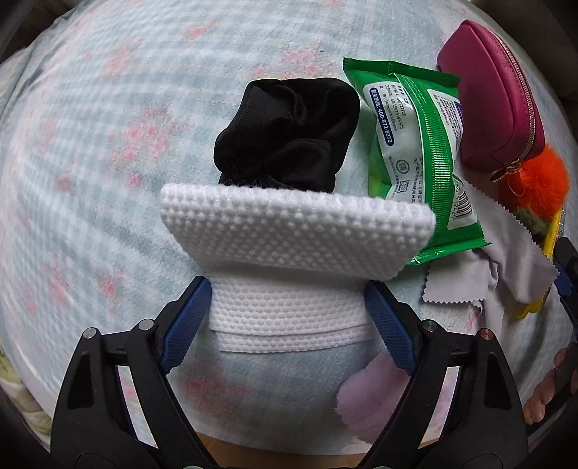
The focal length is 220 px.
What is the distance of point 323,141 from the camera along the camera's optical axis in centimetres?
7.3

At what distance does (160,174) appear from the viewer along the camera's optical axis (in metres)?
0.11

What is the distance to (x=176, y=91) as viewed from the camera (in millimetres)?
113

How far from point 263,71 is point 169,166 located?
80 mm

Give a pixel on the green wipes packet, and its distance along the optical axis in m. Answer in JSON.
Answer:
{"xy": [416, 152], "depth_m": 0.081}

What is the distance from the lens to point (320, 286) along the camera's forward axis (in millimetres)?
105

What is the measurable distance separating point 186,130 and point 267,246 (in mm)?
91

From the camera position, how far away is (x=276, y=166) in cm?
7.6

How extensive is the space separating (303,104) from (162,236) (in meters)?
0.10

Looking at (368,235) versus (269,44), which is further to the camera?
(269,44)

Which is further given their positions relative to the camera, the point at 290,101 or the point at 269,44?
the point at 269,44

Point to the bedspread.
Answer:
(90, 152)

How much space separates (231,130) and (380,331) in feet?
0.34

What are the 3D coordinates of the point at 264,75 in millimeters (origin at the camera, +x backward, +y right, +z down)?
(-114, -15, -88)

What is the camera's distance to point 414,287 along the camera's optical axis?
0.367ft

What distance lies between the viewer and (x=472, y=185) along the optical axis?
4.08 inches

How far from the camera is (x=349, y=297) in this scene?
0.351ft

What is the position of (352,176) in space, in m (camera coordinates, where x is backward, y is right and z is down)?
(-0.114, 0.033, -0.023)
